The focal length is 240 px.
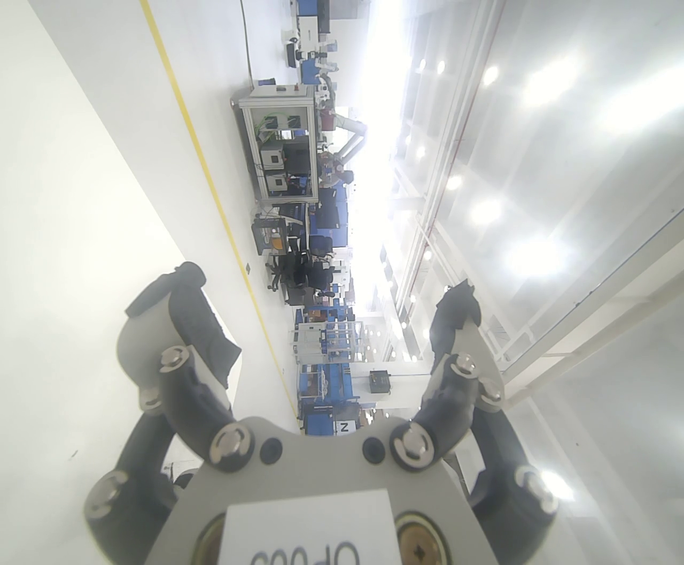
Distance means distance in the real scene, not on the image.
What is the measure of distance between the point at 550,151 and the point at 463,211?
5.692ft

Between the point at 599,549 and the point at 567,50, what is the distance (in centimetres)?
616.3

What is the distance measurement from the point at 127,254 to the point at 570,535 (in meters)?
5.819

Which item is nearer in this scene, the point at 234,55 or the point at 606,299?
the point at 606,299

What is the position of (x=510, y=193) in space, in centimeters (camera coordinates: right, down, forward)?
(287.5, -137.9, 377.3)

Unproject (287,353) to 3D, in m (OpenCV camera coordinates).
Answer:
(-0.882, 1.557, 5.101)

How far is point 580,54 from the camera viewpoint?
2.738 metres

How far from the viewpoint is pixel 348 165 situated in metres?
4.378

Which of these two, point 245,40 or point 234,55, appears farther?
point 245,40

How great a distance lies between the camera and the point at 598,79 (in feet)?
8.497

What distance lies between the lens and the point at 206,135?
2077 mm

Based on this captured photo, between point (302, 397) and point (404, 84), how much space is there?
743.6 centimetres

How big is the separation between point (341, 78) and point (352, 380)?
268.14 inches

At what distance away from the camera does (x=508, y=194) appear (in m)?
3.831

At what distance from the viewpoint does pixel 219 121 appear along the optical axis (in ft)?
7.634

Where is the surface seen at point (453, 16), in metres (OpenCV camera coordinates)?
(2.325, -4.905, 4.430)

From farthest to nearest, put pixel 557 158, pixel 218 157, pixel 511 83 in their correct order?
pixel 511 83 → pixel 557 158 → pixel 218 157

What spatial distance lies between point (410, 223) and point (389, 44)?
146.36 inches

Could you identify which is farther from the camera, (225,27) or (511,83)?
(511,83)

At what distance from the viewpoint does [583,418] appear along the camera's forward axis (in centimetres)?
314.9

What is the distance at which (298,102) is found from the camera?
2.687 metres

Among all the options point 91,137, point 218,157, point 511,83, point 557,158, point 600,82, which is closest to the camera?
point 91,137

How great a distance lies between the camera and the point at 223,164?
2.392 metres
